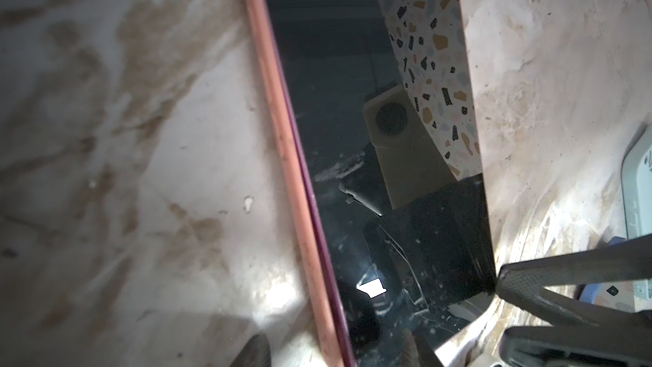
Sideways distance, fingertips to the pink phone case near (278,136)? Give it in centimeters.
From here, 1.6 centimetres to the left.

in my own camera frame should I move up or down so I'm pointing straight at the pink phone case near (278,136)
It's up.

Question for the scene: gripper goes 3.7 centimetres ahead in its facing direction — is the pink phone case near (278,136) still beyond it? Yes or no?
no

